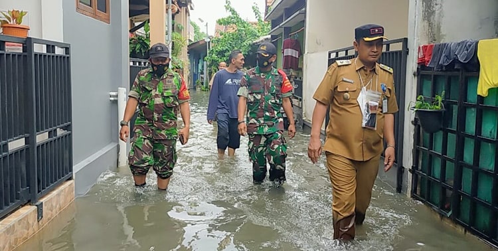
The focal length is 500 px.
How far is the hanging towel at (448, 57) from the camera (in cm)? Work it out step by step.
Endpoints: (449, 42), (444, 70)
Actual span: about 27.8 cm
Apparent span = sqrt((449 - 444)^2 + (70 - 42)^2) = 28 px
Depth = focal length * actual span / apparent span = 500 * 27.8 / 28 = 496.4 cm
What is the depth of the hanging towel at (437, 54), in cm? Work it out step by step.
Endpoints: (439, 43), (434, 70)
Actual span: about 28.6 cm
Apparent span = sqrt((439 - 434)^2 + (70 - 43)^2) = 27 px
Depth = focal length * actual span / apparent span = 500 * 28.6 / 27 = 529.6 cm
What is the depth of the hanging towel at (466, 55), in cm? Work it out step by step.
Endpoints: (467, 39), (467, 71)
Actual span: about 29.1 cm
Apparent span = 71 - 39 = 32 px
Depth = focal length * actual span / apparent span = 500 * 29.1 / 32 = 454.7 cm
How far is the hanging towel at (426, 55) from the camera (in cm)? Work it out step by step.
Endpoints: (430, 44), (425, 66)
Actual span: about 25.3 cm
Apparent span = sqrt((430 - 425)^2 + (66 - 44)^2) = 23 px
Depth = focal length * actual span / apparent span = 500 * 25.3 / 23 = 550.0 cm
